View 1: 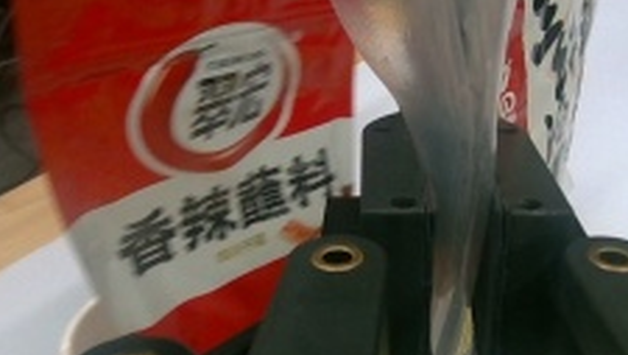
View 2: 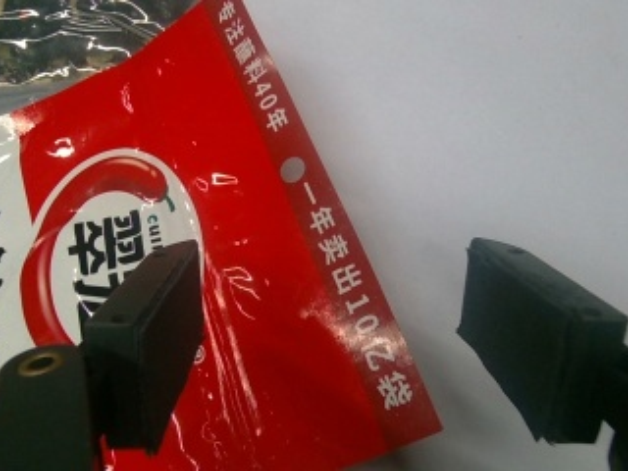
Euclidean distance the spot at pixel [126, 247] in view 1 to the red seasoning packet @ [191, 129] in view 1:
5.3 centimetres
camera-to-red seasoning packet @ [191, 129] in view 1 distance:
25.4 centimetres
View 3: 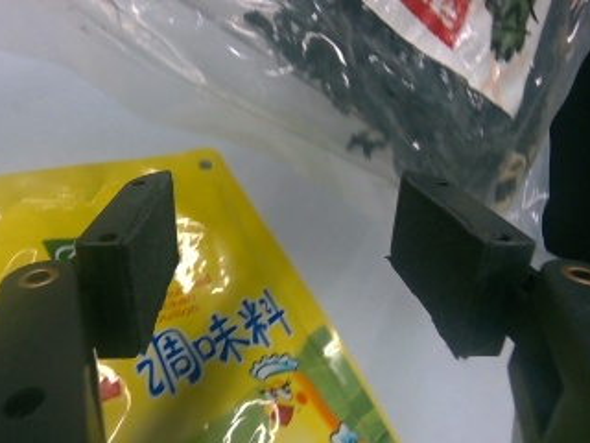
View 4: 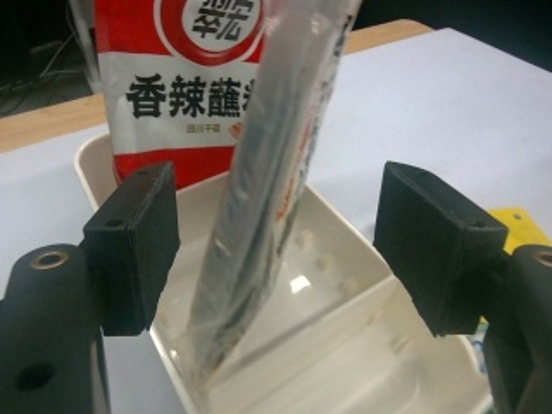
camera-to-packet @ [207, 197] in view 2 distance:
13.4 centimetres
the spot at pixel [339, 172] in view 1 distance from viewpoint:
31.2 centimetres
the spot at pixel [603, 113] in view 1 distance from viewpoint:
43.8 centimetres
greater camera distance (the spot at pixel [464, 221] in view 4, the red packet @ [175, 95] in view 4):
the red packet @ [175, 95] in view 4
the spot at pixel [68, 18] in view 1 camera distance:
21.0 centimetres
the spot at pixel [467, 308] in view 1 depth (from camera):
9.5 centimetres
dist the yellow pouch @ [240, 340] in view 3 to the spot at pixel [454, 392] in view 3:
10.8 centimetres
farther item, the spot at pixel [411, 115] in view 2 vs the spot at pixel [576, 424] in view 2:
the spot at pixel [411, 115] in view 2
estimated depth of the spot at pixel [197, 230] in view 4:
28.2 centimetres
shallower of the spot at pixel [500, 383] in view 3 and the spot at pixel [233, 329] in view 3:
the spot at pixel [233, 329] in view 3
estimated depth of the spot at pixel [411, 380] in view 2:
10.6 centimetres
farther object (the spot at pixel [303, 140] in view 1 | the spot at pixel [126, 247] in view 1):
the spot at pixel [303, 140] in view 1
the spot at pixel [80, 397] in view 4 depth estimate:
4.5 centimetres
